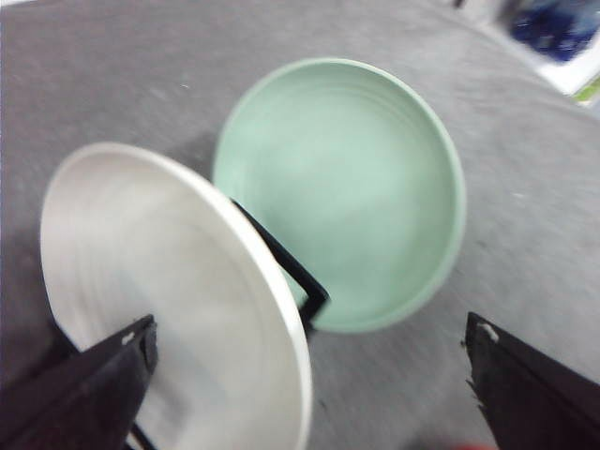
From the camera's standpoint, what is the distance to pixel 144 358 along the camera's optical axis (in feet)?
0.367

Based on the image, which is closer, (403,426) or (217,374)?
(217,374)

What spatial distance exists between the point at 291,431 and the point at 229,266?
90mm

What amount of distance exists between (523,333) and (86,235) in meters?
0.400

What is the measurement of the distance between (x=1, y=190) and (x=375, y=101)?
0.323 meters

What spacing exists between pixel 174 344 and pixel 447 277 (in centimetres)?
28.3

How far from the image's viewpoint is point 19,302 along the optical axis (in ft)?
1.072

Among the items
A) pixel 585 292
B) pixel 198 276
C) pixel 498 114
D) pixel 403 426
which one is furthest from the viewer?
pixel 498 114

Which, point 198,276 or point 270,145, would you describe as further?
point 270,145

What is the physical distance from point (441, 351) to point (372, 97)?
23.7 centimetres

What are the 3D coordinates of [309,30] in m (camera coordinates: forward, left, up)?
(0.601, 0.003, 0.273)

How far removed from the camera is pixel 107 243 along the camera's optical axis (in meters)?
0.278

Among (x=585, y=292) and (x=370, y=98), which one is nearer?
(x=370, y=98)

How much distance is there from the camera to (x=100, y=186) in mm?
254

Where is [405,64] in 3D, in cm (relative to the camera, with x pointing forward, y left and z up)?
(61.8, -13.5, 23.1)

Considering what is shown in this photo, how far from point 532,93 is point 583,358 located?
0.415 metres

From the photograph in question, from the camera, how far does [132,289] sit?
28.2cm

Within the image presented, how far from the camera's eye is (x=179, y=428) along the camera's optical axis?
280 mm

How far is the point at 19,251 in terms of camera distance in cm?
34.5

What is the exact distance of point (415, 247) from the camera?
1.038ft

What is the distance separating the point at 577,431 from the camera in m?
0.076

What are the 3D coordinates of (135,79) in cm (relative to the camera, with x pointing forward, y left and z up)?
(47.0, 19.4, 15.9)

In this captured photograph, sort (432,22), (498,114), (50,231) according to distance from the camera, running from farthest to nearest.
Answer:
(432,22)
(498,114)
(50,231)
